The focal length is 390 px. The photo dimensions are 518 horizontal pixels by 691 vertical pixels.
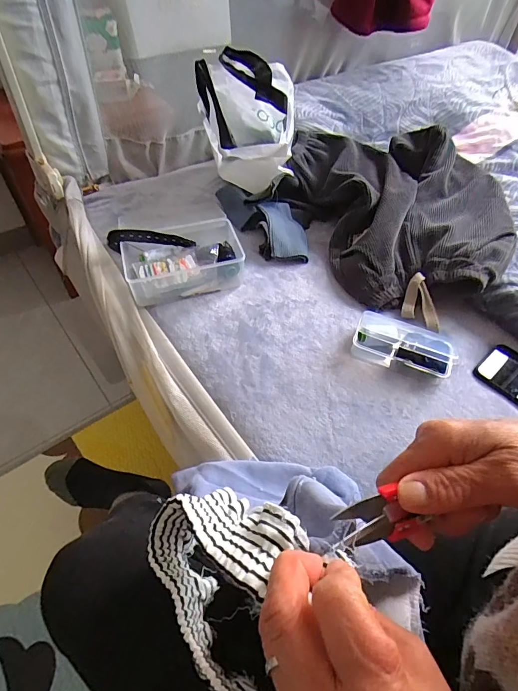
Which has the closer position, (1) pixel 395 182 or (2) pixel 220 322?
(2) pixel 220 322

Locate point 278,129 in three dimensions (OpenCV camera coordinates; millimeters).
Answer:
(36, -409, 731)

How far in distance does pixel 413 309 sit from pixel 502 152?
474 mm

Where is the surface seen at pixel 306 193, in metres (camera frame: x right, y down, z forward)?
(0.085, -0.271, 0.692)

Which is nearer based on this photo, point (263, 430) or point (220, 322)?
point (263, 430)

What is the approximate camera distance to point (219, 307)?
572 mm

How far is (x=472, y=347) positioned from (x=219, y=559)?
1.570 ft

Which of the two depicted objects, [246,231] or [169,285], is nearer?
[169,285]

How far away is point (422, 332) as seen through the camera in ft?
1.723

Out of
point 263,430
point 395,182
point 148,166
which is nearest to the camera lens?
point 263,430

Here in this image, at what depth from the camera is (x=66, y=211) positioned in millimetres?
650

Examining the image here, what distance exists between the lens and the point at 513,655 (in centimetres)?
19.1

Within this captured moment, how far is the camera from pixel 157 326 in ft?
1.830

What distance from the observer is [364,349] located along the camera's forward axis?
0.513 m

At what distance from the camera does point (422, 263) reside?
1.944 ft

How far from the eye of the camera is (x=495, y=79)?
0.968 m

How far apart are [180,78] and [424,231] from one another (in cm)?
74.1

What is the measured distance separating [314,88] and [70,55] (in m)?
0.475

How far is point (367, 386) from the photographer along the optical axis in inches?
19.47

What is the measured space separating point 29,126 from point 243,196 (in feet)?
1.134

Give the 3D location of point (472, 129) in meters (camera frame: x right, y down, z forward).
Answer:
(0.454, -0.459, 0.822)

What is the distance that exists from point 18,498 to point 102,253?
1.899ft

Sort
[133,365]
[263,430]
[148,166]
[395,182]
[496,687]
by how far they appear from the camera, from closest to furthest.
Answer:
[496,687] < [263,430] < [133,365] < [395,182] < [148,166]
